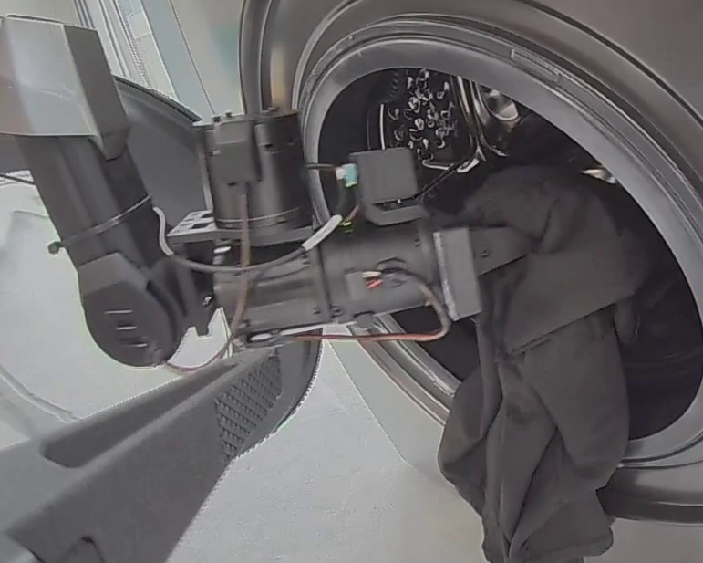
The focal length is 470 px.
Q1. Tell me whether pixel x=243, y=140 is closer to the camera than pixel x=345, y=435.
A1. yep

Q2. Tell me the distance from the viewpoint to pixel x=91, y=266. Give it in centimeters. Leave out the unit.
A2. 25.6

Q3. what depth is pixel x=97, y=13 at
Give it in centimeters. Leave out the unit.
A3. 288.3

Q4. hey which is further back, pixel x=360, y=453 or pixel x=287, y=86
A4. pixel x=360, y=453

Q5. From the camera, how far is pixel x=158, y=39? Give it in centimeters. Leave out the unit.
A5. 226.3

